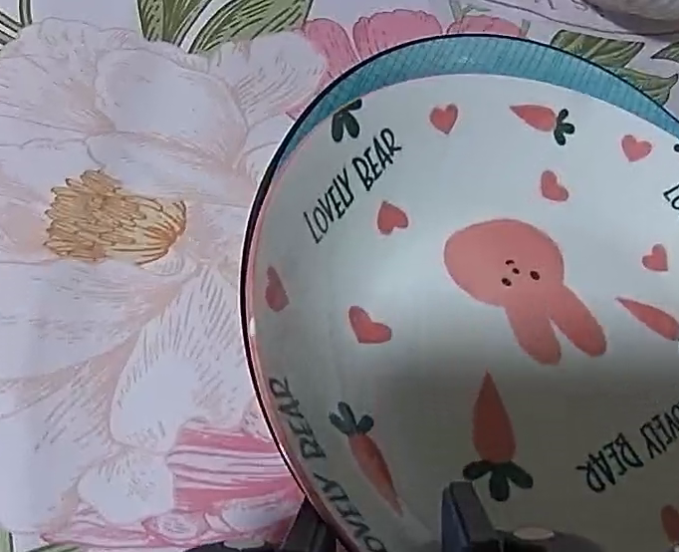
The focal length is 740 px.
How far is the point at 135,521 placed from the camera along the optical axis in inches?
7.72

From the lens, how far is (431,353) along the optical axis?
198 mm

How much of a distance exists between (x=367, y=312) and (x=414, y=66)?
7.7 cm

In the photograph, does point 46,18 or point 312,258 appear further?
point 46,18

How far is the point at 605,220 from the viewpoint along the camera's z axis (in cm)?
23.4

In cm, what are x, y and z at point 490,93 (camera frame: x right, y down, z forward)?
(4.7, -5.8, 22.8)

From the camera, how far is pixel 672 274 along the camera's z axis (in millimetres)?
230

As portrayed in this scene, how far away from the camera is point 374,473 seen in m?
0.165

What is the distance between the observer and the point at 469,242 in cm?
22.0

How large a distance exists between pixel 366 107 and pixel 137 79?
0.091 meters

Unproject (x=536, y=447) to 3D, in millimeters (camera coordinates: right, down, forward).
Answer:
(50, 44, 183)

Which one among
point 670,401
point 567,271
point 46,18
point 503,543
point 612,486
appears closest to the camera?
point 503,543

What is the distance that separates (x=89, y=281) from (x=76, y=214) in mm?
23

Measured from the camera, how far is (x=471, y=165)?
0.740ft

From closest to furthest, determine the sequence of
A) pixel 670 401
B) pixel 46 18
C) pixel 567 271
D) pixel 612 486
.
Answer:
pixel 612 486 → pixel 670 401 → pixel 567 271 → pixel 46 18

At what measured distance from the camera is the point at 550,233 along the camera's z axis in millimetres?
229

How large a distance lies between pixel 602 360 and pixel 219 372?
0.113 metres

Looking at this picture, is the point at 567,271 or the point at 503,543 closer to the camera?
the point at 503,543

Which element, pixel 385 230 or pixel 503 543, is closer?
pixel 503 543

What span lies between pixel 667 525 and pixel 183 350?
145mm

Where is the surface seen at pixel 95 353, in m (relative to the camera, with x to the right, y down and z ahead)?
(-0.072, 0.022, 0.211)

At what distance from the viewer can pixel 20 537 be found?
185 millimetres

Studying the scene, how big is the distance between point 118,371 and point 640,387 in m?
0.153
